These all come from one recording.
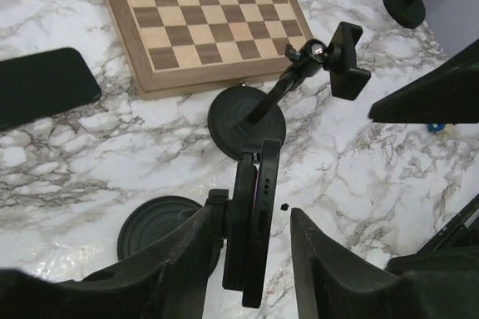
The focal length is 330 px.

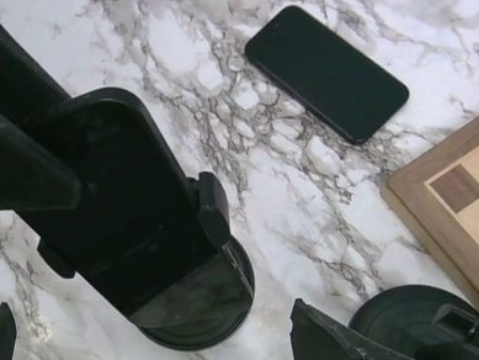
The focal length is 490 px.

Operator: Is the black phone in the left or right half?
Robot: right
